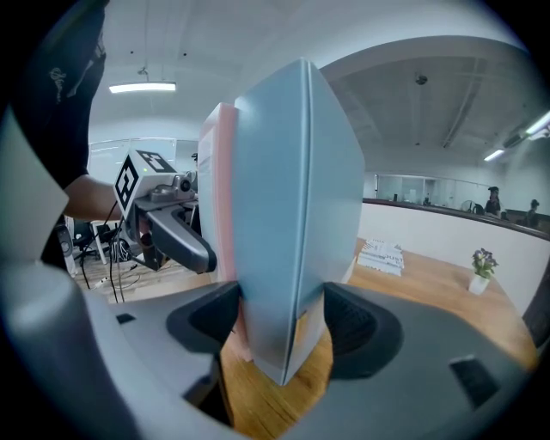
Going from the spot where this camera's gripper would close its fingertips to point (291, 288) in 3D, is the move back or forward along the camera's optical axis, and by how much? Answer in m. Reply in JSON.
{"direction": "back", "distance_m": 0.039}

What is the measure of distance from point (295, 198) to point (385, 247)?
2.122ft

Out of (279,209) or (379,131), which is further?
(379,131)

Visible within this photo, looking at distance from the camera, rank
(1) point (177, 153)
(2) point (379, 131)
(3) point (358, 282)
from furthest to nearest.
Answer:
(2) point (379, 131), (1) point (177, 153), (3) point (358, 282)

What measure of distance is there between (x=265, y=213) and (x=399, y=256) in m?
0.602

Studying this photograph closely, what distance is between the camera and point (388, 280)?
323 mm

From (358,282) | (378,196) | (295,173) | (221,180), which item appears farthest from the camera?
(378,196)

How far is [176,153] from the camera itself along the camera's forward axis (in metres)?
2.230

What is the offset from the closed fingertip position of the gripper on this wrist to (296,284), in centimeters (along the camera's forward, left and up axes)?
(-4.0, -1.5, 1.7)

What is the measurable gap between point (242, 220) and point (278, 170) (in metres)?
0.040

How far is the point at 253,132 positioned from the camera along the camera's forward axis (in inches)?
2.66

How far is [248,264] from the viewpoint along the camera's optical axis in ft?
0.281

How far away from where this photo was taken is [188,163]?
248.2 centimetres

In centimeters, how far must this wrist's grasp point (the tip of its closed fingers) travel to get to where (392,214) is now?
75.5

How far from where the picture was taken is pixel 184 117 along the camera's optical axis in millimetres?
2034

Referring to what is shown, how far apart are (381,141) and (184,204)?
6.396 m

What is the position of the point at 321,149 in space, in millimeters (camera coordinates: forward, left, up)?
(66, -23, 38)

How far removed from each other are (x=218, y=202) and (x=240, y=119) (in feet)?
0.188

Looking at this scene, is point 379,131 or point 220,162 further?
point 379,131

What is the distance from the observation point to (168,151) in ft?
6.728

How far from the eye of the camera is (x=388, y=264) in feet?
1.215

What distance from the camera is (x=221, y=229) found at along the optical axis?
8.5cm

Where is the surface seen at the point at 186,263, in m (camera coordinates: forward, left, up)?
(0.096, 0.082, -0.040)

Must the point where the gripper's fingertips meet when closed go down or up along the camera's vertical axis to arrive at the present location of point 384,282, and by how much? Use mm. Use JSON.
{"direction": "down", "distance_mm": 150}

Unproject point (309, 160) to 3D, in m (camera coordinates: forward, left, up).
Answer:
(0.057, -0.014, 0.027)

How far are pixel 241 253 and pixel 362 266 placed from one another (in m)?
0.491

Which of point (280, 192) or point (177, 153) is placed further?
point (177, 153)
